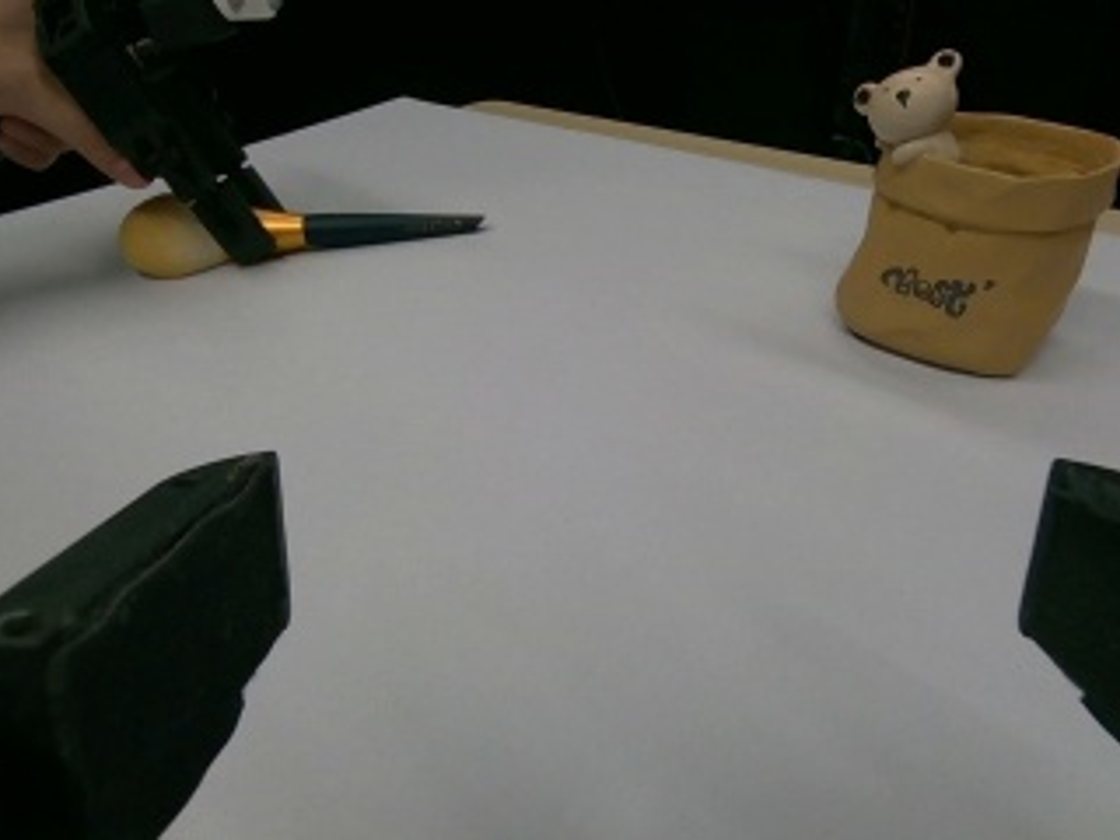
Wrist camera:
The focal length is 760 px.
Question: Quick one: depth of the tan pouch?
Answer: around 10.1 in

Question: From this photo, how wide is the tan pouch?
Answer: around 2.8 in

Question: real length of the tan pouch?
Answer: around 4.0 in

